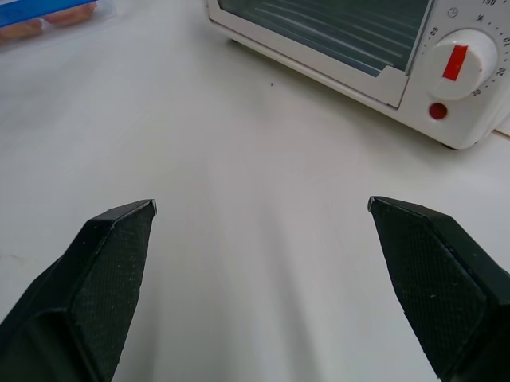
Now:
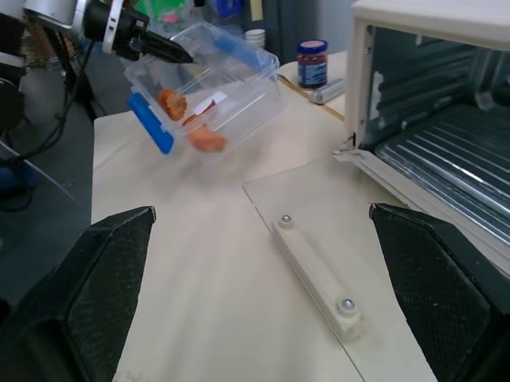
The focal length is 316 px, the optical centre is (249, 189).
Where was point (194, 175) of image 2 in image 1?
[50, 82]
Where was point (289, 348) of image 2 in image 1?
[167, 202]
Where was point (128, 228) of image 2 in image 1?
on the gripper
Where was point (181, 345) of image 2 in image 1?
[51, 229]
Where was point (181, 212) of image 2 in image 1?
[38, 118]
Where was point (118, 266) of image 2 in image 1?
on the gripper
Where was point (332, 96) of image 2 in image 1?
out of view
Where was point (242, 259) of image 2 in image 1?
[112, 143]
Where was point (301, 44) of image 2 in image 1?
out of view
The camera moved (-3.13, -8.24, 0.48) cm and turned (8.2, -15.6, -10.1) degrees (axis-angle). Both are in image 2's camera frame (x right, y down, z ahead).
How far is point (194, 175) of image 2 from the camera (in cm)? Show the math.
Match in image 1: (50, 82)
Lens distortion: small
With the camera's turn undone = (50, 82) rotated by (-8.2, 15.6, 10.1) degrees = (174, 118)
Parallax in y = 118 - 175 = -57 px
Pixels from centre = 118 - 189 = -71 px
Depth = (focal length · move down - pixels from centre · move ahead) / parallax = (316 · (-8.24) - (-71) · 0.48) / (-57) = (-2603.84 - (-34.08)) / (-57) = -2569.76 / (-57) = 45.1 cm
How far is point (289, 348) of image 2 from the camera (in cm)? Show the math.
Match in image 1: (167, 202)
Lens distortion: small
With the camera's turn undone = (167, 202) rotated by (-8.2, 15.6, 10.1) degrees = (249, 240)
Parallax in y = 240 - 348 = -108 px
Pixels from centre = 240 - 189 = 51 px
Depth = (focal length · move down - pixels from centre · move ahead) / parallax = (316 · (-8.24) - 51 · 0.48) / (-108) = (-2603.84 - 24.48) / (-108) = -2628.32 / (-108) = 24.3 cm
